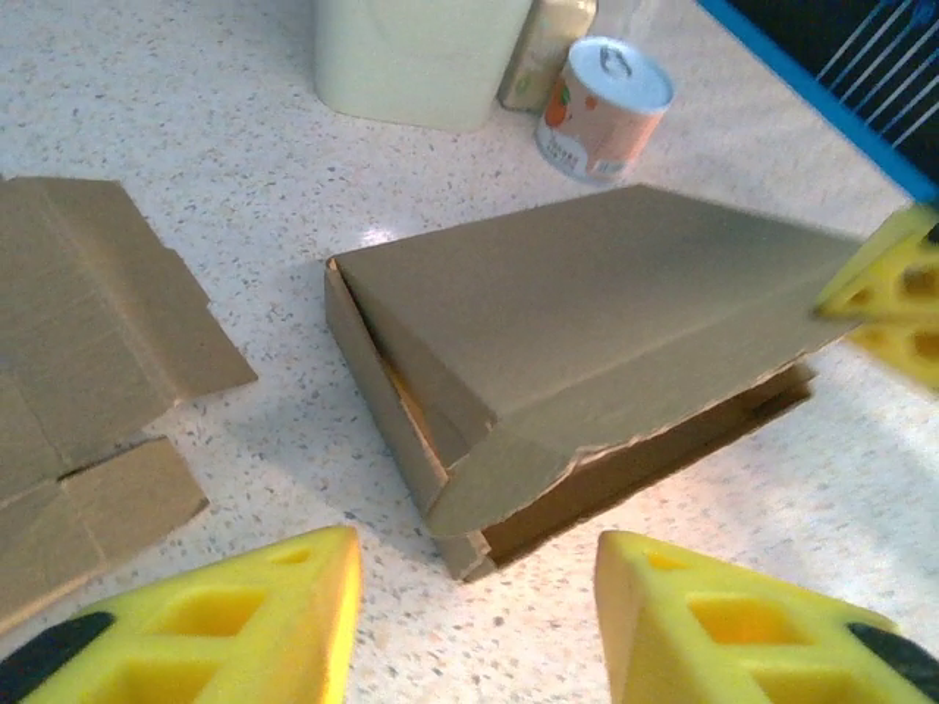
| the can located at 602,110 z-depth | 36 centimeters |
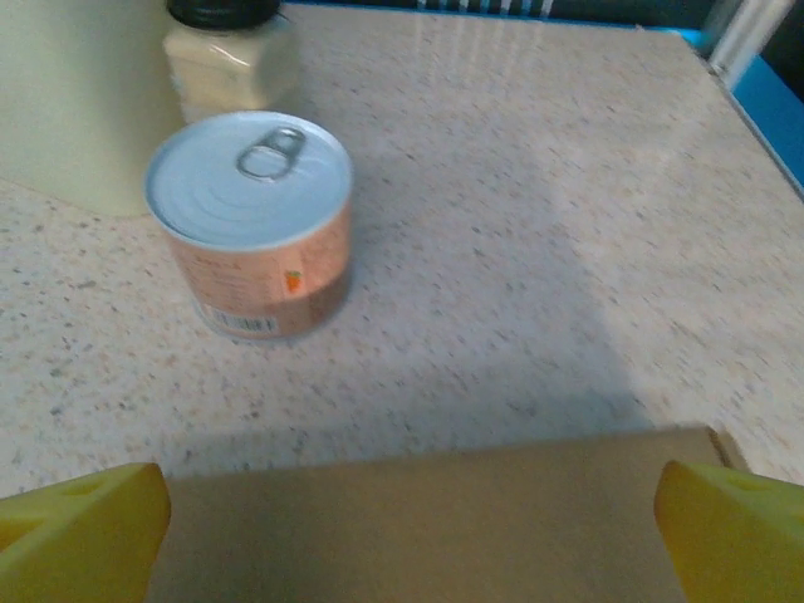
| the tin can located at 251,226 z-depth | 17 centimeters |
